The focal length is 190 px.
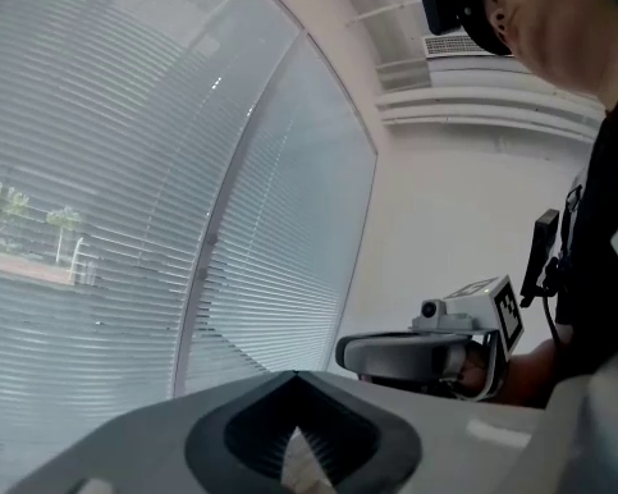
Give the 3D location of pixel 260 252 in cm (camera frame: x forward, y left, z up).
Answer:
(69.5, 17.8, -1.9)

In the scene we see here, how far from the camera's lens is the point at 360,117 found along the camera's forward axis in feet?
4.09

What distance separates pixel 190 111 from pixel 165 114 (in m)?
0.07

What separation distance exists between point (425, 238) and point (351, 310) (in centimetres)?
69.5

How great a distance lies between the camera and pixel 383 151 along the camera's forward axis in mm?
1591

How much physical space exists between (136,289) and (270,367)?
25.91 inches

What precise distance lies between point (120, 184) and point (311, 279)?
2.743 feet

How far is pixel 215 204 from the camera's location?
54.2cm

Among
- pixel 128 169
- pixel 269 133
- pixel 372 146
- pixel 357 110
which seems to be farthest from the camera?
pixel 372 146

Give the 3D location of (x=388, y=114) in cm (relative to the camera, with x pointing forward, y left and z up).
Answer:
(154.6, -71.7, 119.7)

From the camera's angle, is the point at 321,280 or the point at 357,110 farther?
the point at 357,110

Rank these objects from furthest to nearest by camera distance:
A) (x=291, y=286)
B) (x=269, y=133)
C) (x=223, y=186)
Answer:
(x=291, y=286) → (x=269, y=133) → (x=223, y=186)

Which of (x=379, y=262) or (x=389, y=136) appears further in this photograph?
(x=389, y=136)

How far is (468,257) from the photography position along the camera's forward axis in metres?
1.06

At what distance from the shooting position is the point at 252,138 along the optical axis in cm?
62.2

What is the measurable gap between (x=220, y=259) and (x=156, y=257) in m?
0.19

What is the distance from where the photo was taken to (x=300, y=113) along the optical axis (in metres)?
0.80

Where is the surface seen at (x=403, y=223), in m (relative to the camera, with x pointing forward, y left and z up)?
(1.312, -0.665, 0.176)

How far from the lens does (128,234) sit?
353 mm

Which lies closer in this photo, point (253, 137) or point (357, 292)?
point (253, 137)

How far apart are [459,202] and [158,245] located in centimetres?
167.5

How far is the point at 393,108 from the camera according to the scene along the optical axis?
1516 millimetres

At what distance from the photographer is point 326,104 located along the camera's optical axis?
3.120 ft
